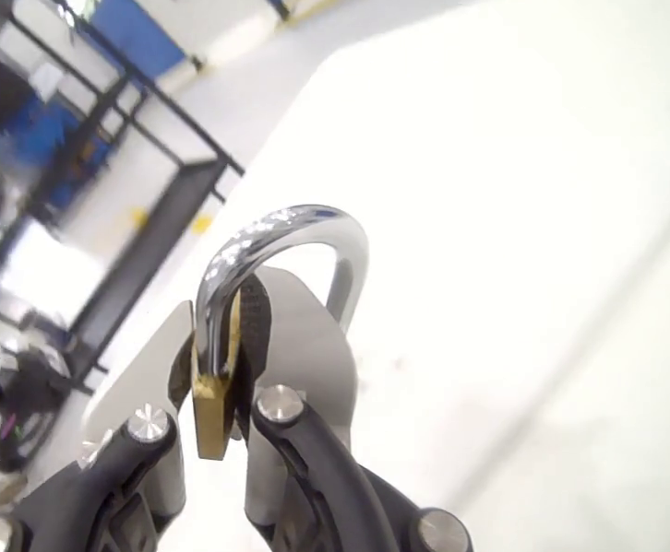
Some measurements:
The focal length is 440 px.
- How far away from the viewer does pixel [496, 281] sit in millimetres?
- about 277 mm
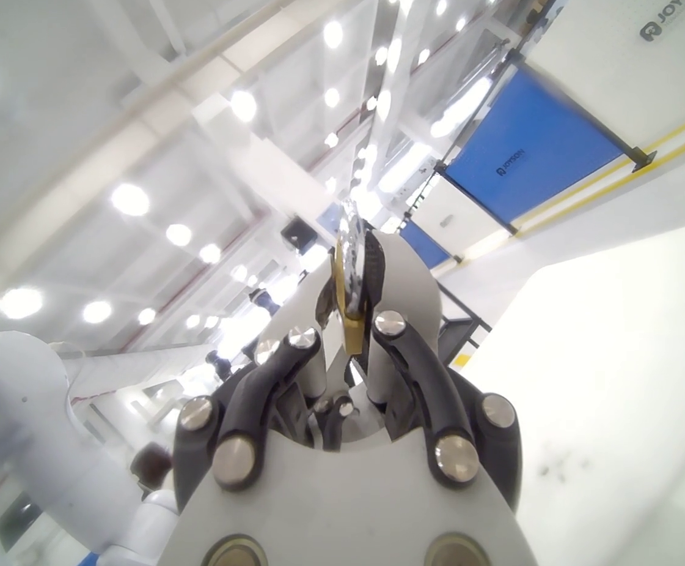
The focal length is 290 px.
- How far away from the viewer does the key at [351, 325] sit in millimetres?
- about 131 mm
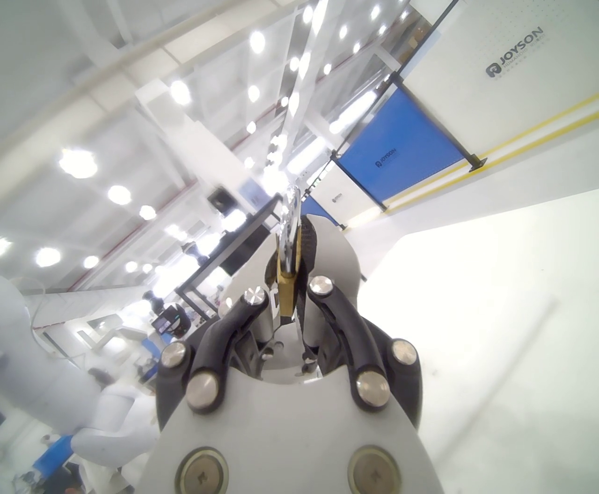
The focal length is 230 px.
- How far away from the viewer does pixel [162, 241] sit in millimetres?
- about 5208 mm
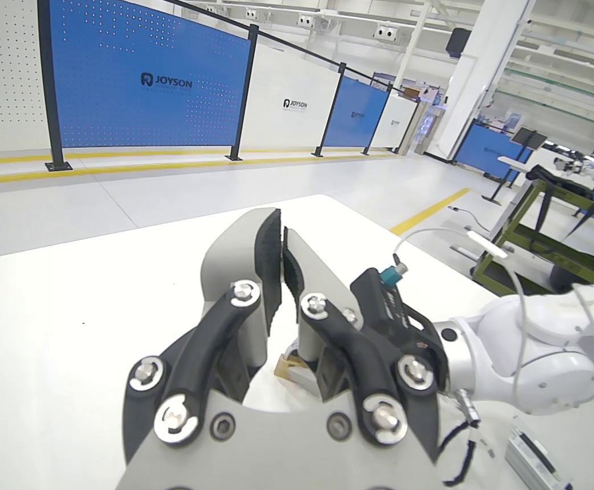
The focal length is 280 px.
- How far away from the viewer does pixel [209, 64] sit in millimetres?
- about 2064 mm
